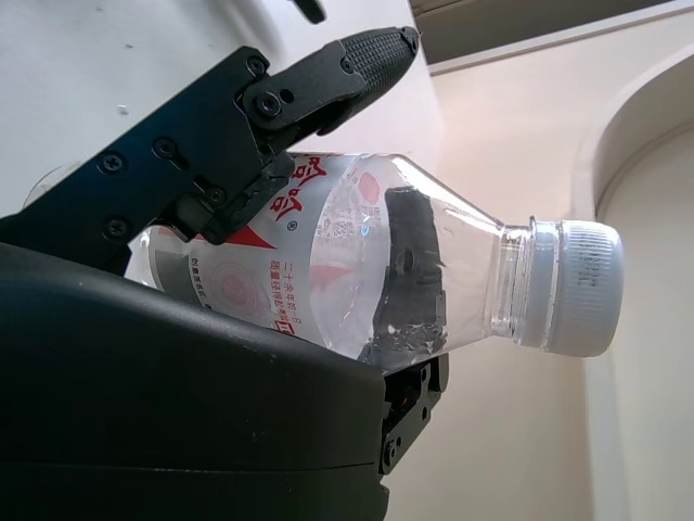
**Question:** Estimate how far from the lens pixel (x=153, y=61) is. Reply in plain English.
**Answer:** From the lens, pixel (x=153, y=61) is about 11.2 in away.

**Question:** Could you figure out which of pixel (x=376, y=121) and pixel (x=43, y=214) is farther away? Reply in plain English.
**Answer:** Of pixel (x=376, y=121) and pixel (x=43, y=214), the camera is farther from pixel (x=376, y=121).

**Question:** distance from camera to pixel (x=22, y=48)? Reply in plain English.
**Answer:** The image puts pixel (x=22, y=48) at a depth of 8.4 in.

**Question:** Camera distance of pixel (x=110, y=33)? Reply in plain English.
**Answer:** Pixel (x=110, y=33) lies at roughly 10.1 in from the camera.

